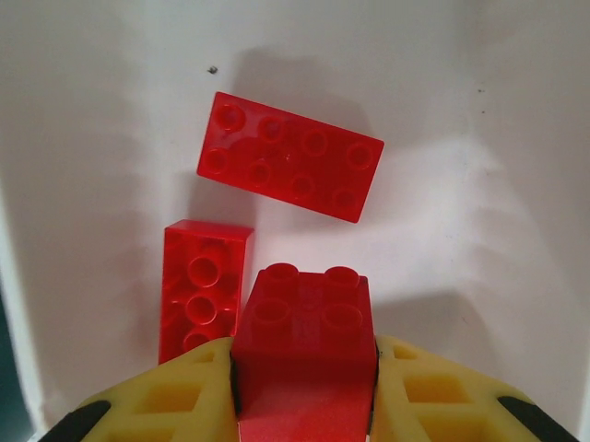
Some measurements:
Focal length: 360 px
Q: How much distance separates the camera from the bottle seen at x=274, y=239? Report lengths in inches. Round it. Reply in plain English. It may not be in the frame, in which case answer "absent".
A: absent
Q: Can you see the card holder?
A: No.
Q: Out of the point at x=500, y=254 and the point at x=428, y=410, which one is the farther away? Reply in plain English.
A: The point at x=500, y=254 is the farther one.
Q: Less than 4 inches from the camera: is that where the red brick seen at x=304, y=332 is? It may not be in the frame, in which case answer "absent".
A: Yes.
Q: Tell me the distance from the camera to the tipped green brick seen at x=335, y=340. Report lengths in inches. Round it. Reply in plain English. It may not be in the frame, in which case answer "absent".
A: absent
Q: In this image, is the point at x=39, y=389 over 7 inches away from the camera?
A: No.
